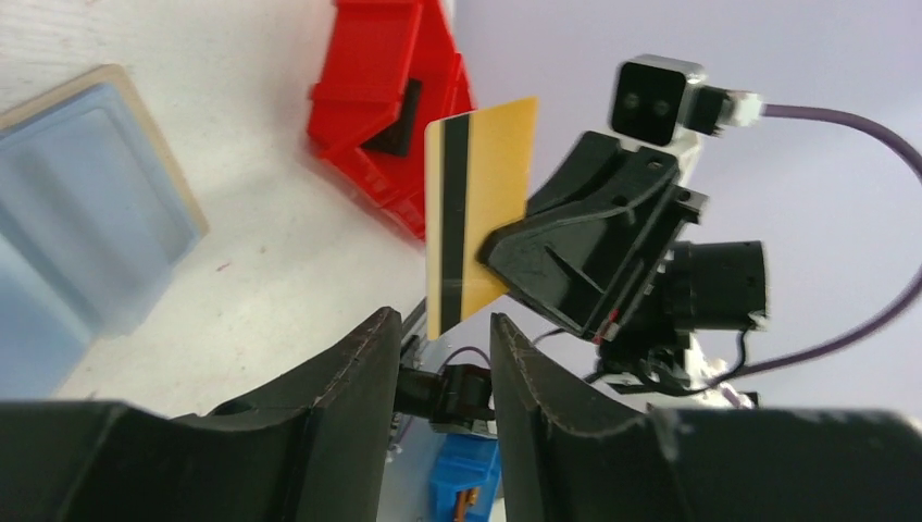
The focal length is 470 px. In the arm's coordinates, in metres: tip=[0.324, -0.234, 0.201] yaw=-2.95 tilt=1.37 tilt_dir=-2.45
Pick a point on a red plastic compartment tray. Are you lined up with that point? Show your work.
Red plastic compartment tray: at (391, 44)
Going straight down, the gripper lands at: (7, 265)
Offset right in the image ≈ 0.269 m
Offset up in the image ≈ 0.091 m
Image right, in the arm's axes = (cos(yaw), sin(yaw)) = (cos(-2.95), sin(-2.95)) = (-0.982, -0.190)
Image up, in the arm's axes = (-sin(yaw), cos(yaw)) = (0.190, -0.982)
Move = offset right × image right + offset up × image up = 0.269 × (-0.982, -0.190) + 0.091 × (0.190, -0.982) = (-0.247, -0.140) m
New position = tip + move = (0.324, -0.234) + (-0.247, -0.140) = (0.077, -0.374) m
Distance to move = √((-0.247)² + (-0.140)²) = 0.284 m
Lined up (within 0.02 m)? 0.284 ≥ 0.02, so no
